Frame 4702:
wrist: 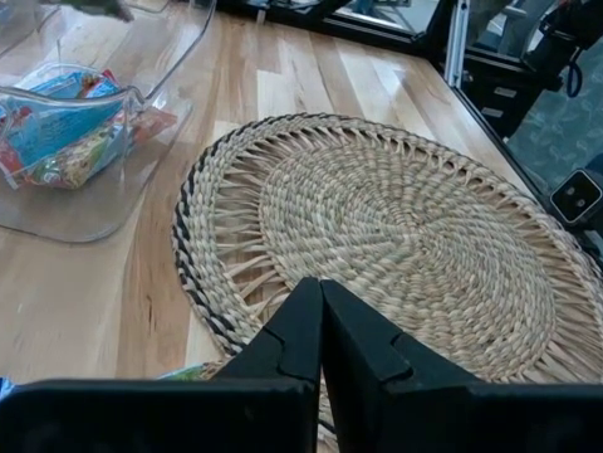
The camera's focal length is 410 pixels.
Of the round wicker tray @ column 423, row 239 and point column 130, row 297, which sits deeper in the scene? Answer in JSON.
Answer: {"estimate": "round wicker tray @ column 423, row 239"}
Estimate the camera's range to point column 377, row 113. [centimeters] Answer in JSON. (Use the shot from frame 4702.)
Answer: {"estimate_cm": 51}
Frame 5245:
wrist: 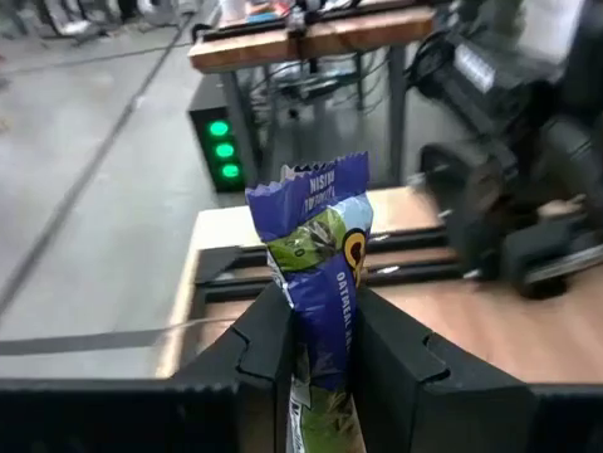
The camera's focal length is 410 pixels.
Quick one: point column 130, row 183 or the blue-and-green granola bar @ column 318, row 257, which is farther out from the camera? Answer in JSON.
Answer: {"estimate": "point column 130, row 183"}
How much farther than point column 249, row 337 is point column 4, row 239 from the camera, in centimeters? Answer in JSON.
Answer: {"estimate_cm": 192}
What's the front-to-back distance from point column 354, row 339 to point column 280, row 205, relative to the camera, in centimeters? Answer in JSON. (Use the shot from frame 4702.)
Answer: {"estimate_cm": 25}
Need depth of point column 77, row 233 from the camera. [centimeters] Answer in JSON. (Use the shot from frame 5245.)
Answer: {"estimate_cm": 196}
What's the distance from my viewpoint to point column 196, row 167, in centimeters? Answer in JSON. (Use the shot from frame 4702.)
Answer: {"estimate_cm": 33}
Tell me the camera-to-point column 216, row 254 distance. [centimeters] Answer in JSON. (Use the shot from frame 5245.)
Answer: {"estimate_cm": 54}
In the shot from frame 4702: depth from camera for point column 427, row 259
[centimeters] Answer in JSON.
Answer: {"estimate_cm": 33}
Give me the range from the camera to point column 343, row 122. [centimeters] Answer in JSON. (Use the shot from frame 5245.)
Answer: {"estimate_cm": 254}
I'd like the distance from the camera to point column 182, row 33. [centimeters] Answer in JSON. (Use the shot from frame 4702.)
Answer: {"estimate_cm": 54}
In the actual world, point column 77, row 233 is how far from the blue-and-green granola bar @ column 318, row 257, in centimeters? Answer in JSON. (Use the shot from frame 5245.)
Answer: {"estimate_cm": 218}
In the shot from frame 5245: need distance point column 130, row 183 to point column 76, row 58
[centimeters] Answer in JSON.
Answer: {"estimate_cm": 302}
